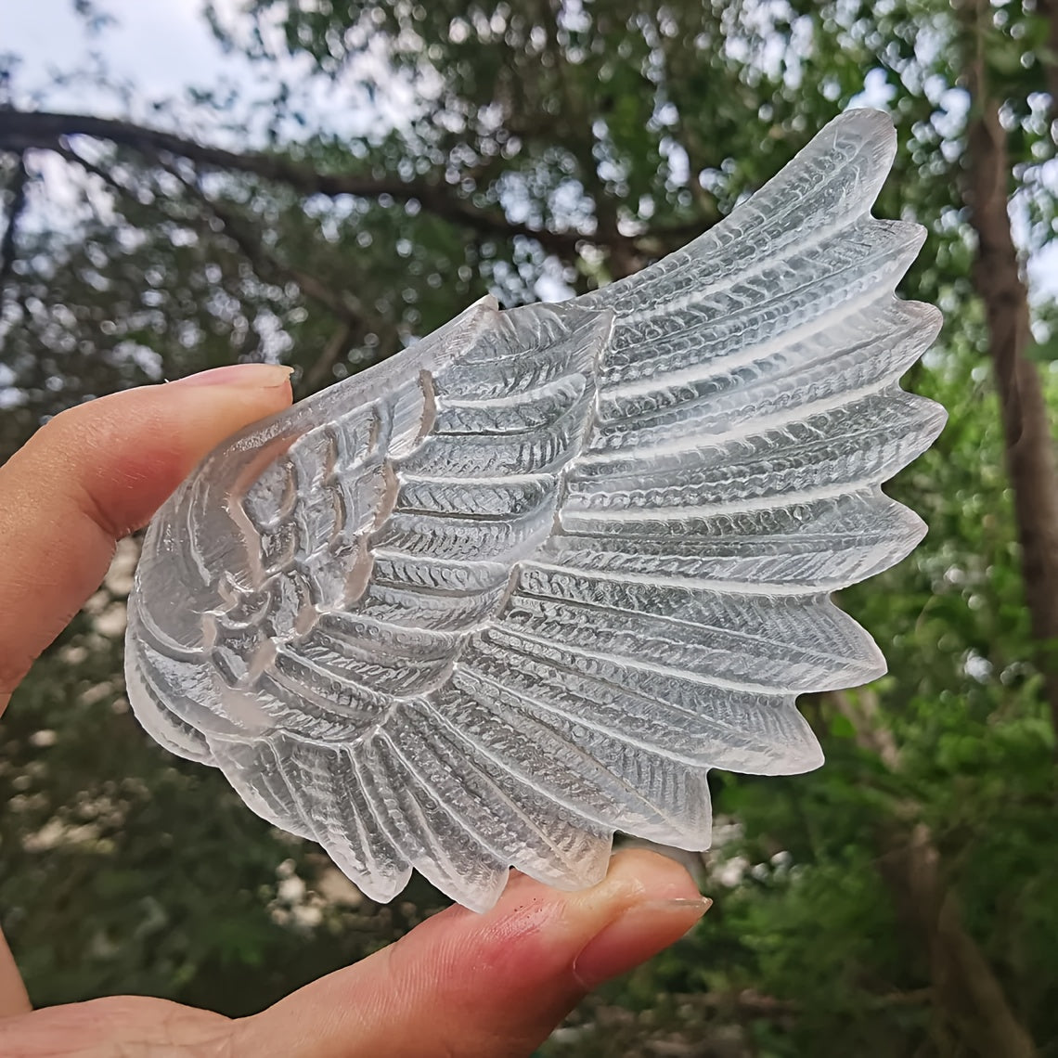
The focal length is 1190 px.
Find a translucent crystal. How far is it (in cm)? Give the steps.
Pixel: (558, 554)
Opposite edges: (227, 770), (926, 307)
Apparent size = √((926 − 227)² + (770 − 307)²) = 838 px
Physical size ≈ 8.4 cm
Depth = focal length × physical size / apparent size = 1190 × 8.4 / 838 = 11.9 cm
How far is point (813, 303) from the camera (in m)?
0.115
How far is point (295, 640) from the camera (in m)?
0.121
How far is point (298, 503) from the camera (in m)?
0.121
